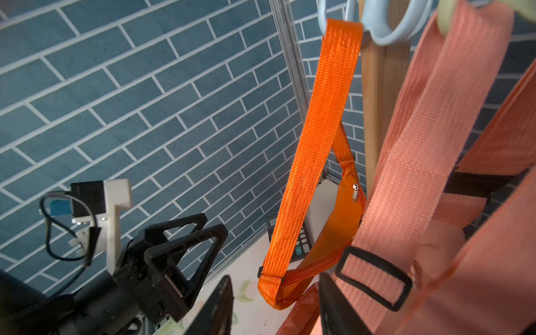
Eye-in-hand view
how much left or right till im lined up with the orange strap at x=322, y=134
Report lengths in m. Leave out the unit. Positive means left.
-0.036
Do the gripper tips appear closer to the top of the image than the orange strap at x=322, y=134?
no
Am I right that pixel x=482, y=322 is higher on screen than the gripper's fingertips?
no
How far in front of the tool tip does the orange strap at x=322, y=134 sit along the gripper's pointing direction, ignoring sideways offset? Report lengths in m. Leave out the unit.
0.067
